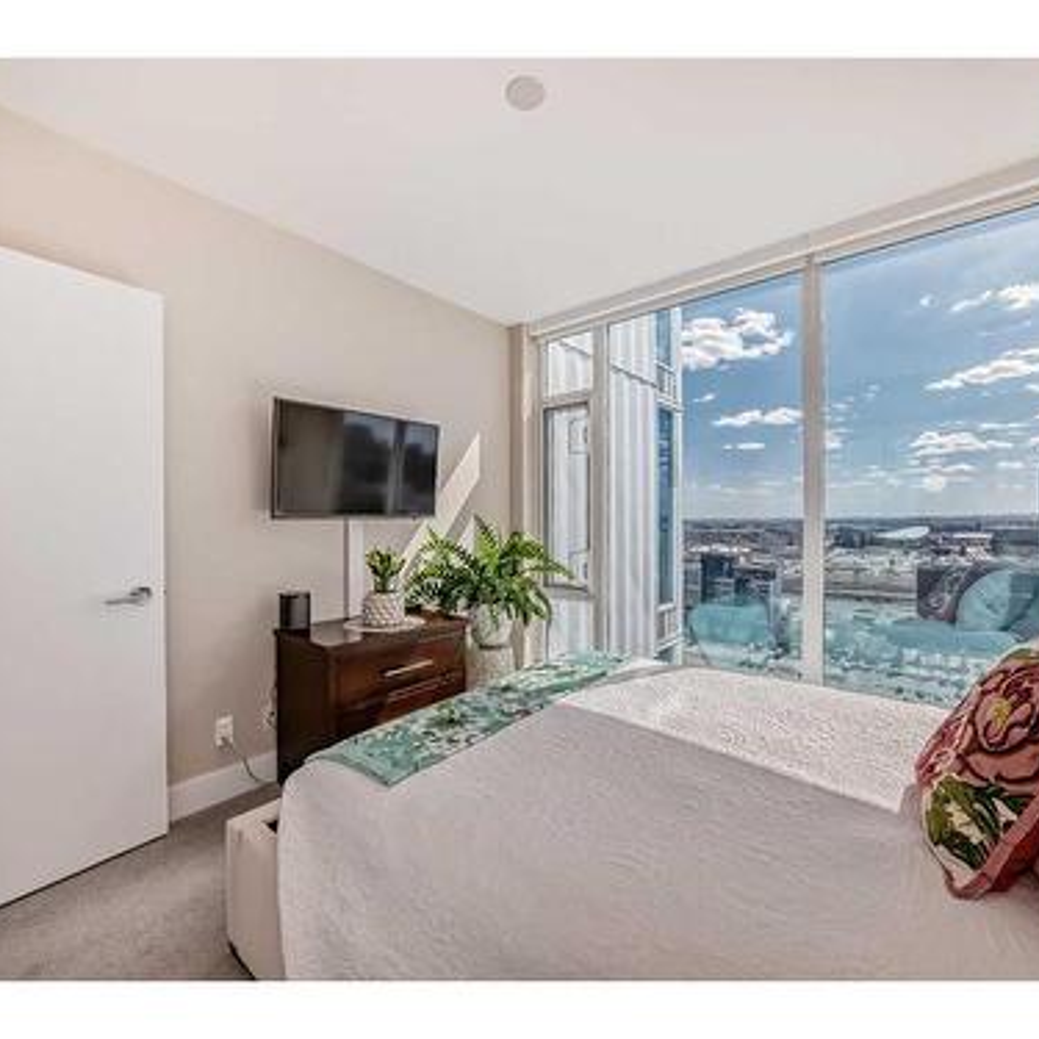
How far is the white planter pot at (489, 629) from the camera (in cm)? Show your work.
Edges: (469, 624), (514, 624)
True size ~ 23.6 cm
Size in pixels = 514 - 469 = 45 px
Focal length ~ 580 px
Depth = focal length * true size / size in pixels = 580 * 23.6 / 45 = 304.2 cm
